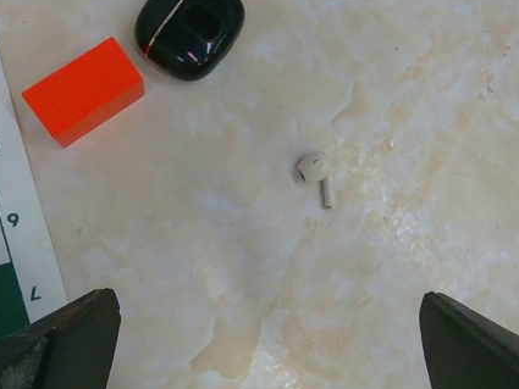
Operator: Lateral offset, tool tip to the orange block seen at (83, 90)?
Robot: left by 8 cm
Operator: how much further forward from the gripper tips to the black charging case seen at (191, 22)
Robot: ~16 cm
Operator: In gripper-forward terms, how far away is the orange block seen at (83, 90) from the tips?
Robot: ~13 cm
